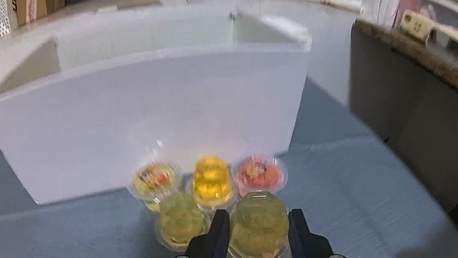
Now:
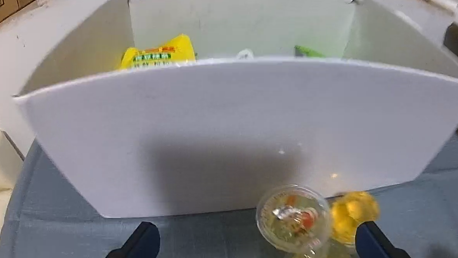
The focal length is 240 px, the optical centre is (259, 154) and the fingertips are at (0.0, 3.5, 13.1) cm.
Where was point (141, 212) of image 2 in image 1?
[65, 195]
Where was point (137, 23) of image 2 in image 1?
[63, 62]
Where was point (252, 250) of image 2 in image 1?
[135, 213]
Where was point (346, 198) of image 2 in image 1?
[202, 163]
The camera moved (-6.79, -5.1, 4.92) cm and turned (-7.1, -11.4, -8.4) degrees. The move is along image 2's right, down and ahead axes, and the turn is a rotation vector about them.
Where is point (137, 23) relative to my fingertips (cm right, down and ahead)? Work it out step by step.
Match in image 1: (63, 62)
Lens distortion: too large to triangulate
Depth ~ 22.0 cm
Right of the camera ~ -14.0 cm
Down from the camera ~ -15.1 cm
Offset = (right, down, depth) - fingertips = (-14.0, -15.1, 22.0) - (0.0, 3.5, 13.1) = (-14.0, -18.6, 8.9) cm
Between the fingers? no
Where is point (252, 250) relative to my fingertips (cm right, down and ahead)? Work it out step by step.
Match in image 1: (135, 213)
Lens distortion: large, but it mostly cancels out here
Corrected for the turn = (135, 213) rotated by (7.1, 11.4, 8.4) degrees = (188, 165)
Shift in y = 165 - 250 = -85 px
Pixels from centre = 165 - 154 = 11 px
Depth = (focal length * move down - pixels from centre * move ahead) / shift = (240 * (-5.1) - 11 * 4.92) / (-85) = (-1224 - 54.12) / (-85) = -1278.12 / (-85) = 15.0 cm
Right of the camera ~ -0.4 cm
Down from the camera ~ 6.4 cm
Offset = (right, down, depth) - fingertips = (-0.4, 6.4, 15.0) - (0.0, 3.5, 13.1) = (-0.4, 2.9, 1.9) cm
Between the fingers? no
